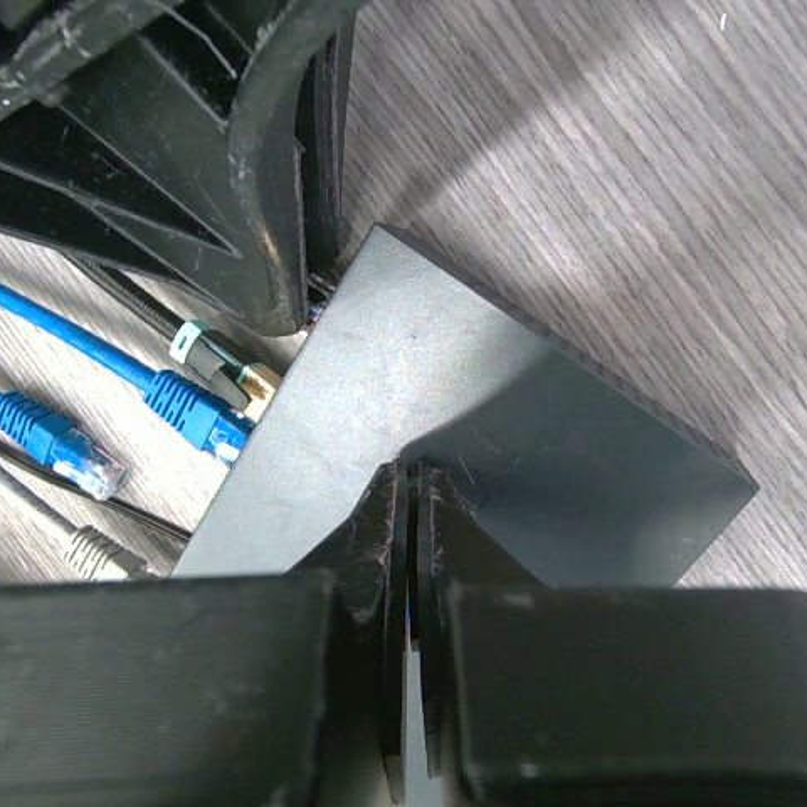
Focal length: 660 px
> In the real world, how wide is the plug at (44, 432) in centimeters? Just the number.
1.4
> From end to end, how long is the plug at (44, 432) in centimeters? Just the number.
4.5
> what is distance of the plug at (44, 432) to the camera
(in centimeters) Just the number.
19.6
